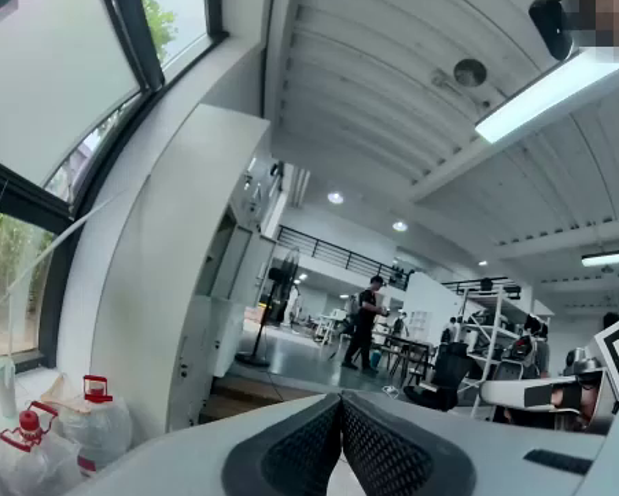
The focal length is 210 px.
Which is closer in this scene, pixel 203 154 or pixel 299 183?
pixel 203 154

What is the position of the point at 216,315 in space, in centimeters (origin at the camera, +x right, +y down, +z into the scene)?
(-58.9, 39.8, 120.0)

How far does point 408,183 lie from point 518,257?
8.235ft

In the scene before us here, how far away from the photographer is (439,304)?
4.226 metres

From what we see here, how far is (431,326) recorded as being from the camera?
407.6 cm

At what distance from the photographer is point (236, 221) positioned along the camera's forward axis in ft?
3.729

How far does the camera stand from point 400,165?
2.343m

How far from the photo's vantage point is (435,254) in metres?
4.148

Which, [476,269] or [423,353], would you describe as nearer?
[423,353]

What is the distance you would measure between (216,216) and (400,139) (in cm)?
201.8

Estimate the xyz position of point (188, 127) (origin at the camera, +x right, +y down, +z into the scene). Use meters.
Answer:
(-0.607, -0.624, 0.950)

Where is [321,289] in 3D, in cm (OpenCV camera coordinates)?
(26.9, 90.7, 452.2)

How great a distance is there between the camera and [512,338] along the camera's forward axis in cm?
204.6

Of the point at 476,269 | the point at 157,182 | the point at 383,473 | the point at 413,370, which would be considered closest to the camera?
the point at 383,473

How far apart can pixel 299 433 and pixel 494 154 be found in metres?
2.343

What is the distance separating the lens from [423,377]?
254.8 cm

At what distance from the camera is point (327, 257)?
15.103 ft

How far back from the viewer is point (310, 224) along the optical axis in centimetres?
474.0

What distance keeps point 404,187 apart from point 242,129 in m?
2.237

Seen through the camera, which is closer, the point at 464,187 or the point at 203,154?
the point at 203,154

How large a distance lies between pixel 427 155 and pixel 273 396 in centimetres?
288.4

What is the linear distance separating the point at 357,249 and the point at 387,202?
2205 mm

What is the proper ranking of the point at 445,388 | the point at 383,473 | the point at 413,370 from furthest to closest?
the point at 413,370 > the point at 445,388 > the point at 383,473
